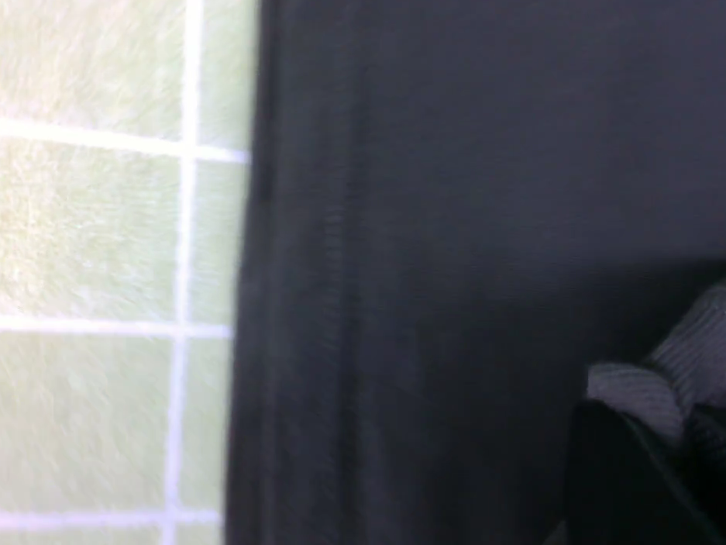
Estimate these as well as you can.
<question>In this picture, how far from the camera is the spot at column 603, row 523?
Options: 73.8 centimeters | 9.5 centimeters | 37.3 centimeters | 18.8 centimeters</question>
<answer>9.5 centimeters</answer>
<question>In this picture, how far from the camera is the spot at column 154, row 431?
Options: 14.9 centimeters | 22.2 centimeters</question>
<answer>14.9 centimeters</answer>
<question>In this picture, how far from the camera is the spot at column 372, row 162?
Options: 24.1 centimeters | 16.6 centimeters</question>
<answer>16.6 centimeters</answer>
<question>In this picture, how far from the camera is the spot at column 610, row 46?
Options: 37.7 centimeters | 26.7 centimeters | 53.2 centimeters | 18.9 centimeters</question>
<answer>18.9 centimeters</answer>
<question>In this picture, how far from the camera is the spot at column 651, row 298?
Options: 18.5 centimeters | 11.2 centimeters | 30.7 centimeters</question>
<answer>18.5 centimeters</answer>
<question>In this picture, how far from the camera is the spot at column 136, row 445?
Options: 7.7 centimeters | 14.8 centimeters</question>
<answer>14.8 centimeters</answer>
